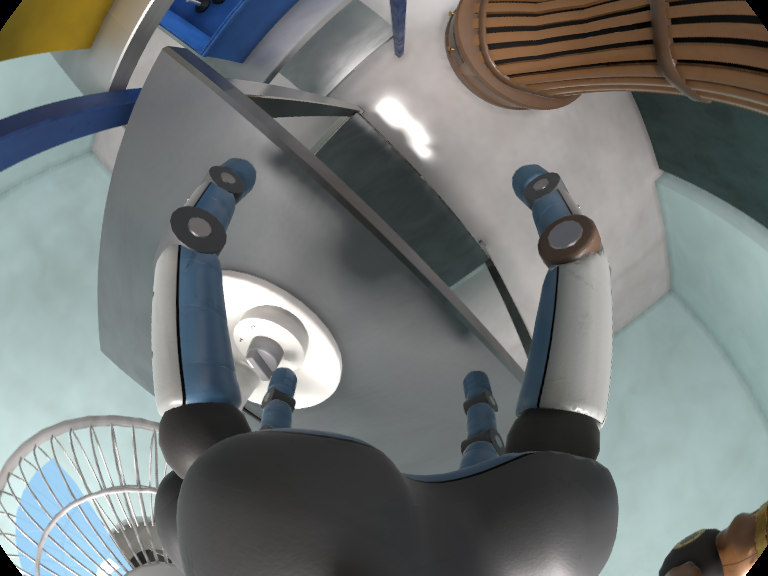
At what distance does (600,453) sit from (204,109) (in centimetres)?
238.5

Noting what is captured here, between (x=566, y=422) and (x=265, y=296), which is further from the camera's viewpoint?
(x=265, y=296)

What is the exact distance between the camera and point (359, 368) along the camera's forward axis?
29.1 centimetres

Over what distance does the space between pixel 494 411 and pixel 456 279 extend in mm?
1195

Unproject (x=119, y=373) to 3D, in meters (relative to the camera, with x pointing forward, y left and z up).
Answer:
(0.838, 1.237, -0.400)

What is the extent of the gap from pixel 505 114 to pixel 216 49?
120.7 cm

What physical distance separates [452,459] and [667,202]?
194.6 centimetres

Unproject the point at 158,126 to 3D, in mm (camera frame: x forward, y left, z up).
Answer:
(150, 188, 134)

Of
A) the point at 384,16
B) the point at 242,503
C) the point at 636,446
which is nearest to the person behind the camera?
the point at 242,503

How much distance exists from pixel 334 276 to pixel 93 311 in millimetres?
1543

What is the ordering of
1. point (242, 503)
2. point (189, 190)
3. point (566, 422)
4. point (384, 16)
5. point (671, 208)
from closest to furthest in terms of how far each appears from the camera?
point (242, 503), point (566, 422), point (189, 190), point (384, 16), point (671, 208)

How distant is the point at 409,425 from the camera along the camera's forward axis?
362 mm

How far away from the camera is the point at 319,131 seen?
1.14m

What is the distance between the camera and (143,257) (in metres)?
0.22

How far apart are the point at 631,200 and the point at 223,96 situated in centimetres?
195.6

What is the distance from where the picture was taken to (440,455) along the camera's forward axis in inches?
16.91

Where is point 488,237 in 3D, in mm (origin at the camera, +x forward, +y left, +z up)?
(1405, -560, 271)

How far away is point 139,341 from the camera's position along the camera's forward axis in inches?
12.32

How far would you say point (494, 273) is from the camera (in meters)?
1.16

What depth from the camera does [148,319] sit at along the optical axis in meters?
0.28

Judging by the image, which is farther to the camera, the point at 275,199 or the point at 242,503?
the point at 275,199

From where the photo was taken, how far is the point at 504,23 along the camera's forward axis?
0.55m

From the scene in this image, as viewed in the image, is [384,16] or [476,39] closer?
[476,39]
